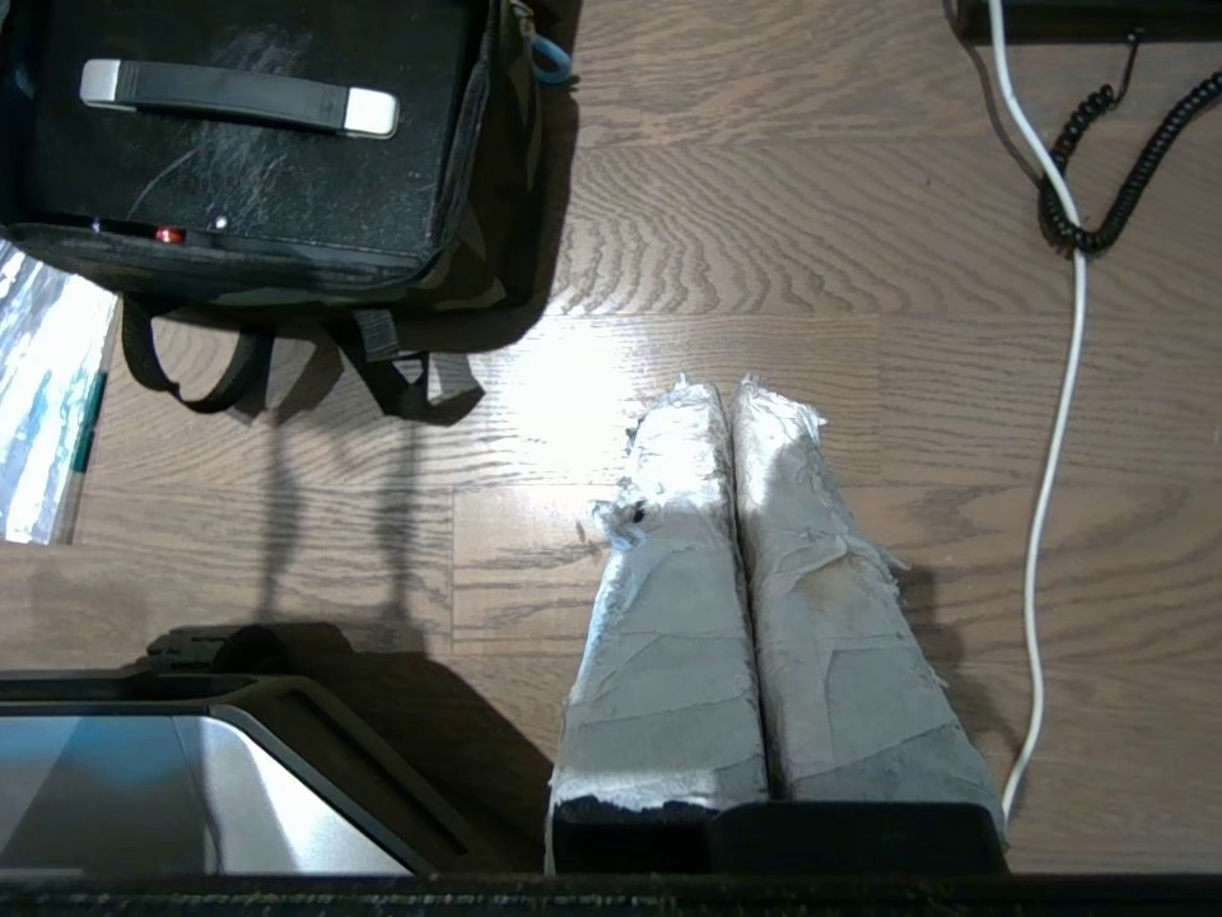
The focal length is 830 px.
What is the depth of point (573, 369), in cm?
64.5
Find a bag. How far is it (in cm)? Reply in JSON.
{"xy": [264, 154], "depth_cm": 50.2}
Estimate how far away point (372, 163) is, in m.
0.50
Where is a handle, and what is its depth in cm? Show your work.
Position in the image: (122, 84)
Edge pixels: (82, 78), (397, 114)
Span in pixels = √((397 - 82)² + (114 - 78)²) = 317 px
True span ≈ 19.9 cm
Distance = focal length · true span / span in pixels = 830 · 19.9 / 317 = 52.1 cm
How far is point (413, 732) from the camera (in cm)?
63.9
